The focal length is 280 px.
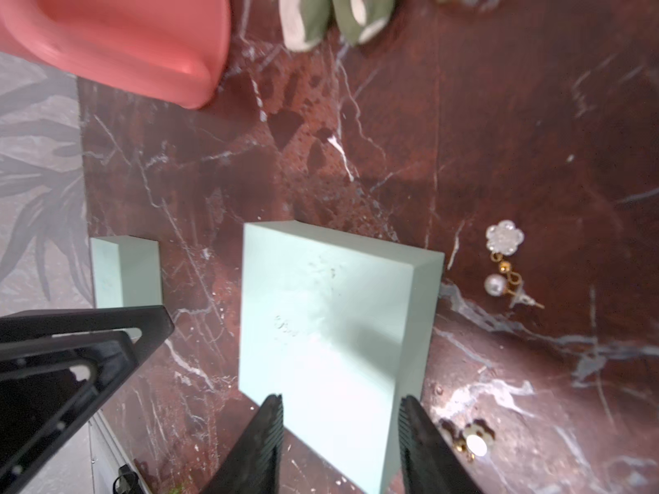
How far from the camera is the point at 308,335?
0.406 ft

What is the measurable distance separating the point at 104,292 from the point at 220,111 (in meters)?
0.24

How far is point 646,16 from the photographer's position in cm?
7.8

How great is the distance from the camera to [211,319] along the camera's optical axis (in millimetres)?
247

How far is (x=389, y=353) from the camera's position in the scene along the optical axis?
0.10 m

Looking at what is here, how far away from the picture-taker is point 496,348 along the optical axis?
11.0 centimetres

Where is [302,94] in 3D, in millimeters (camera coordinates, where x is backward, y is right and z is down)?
(-161, -15, -82)

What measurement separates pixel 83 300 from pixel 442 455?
27.60 inches

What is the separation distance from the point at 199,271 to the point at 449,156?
223mm

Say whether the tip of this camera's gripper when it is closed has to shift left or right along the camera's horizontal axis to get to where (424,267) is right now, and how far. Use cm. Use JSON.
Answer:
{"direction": "right", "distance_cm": 3.1}

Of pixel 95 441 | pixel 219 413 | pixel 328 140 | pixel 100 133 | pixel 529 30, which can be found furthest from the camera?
pixel 95 441

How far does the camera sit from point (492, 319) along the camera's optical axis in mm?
110

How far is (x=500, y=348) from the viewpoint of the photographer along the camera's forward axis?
10.9cm

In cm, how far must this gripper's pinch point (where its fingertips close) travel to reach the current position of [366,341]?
2.3

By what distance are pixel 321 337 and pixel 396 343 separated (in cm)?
3.5

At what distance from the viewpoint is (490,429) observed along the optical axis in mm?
114

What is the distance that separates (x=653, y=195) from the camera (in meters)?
0.08

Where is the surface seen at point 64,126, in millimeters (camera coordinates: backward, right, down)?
(-492, -454, -193)

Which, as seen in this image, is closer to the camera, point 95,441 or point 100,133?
point 100,133

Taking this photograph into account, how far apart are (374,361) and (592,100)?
0.359ft

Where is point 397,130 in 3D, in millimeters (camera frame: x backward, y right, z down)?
(-128, 32, -50)

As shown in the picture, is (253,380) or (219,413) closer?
(253,380)

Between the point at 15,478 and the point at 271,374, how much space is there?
0.09 m

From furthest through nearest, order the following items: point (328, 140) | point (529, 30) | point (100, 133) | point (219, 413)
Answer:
point (100, 133), point (219, 413), point (328, 140), point (529, 30)

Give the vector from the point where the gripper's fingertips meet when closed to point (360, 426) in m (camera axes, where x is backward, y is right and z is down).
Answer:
(-0.015, 0.009, 0.016)

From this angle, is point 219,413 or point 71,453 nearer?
point 219,413

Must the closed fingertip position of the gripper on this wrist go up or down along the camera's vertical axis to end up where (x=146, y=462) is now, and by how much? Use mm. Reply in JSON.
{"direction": "down", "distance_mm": 228}
